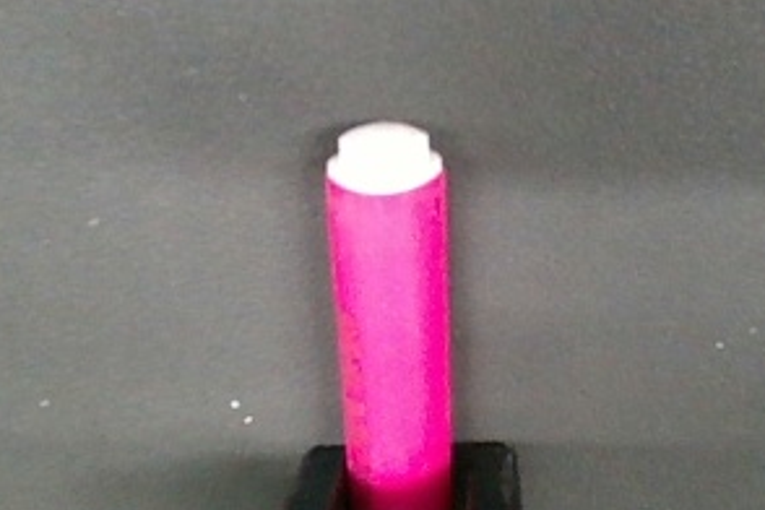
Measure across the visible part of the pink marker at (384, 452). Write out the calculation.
Actual size ≈ 1.5 cm
Edges: (347, 454), (454, 451)
Size in the image = √((454 - 347)² + (454 - 451)²) = 107 px
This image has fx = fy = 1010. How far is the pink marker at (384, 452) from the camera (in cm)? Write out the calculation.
Distance = focal length · actual size / size in the image = 1010 · 1.5 / 107 = 14.2 cm
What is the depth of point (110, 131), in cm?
13.7
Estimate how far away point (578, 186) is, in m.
0.141
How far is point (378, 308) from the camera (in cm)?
13.3
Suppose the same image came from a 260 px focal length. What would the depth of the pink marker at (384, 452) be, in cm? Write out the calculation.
Distance = focal length · actual size / size in the image = 260 · 1.5 / 107 = 3.6 cm
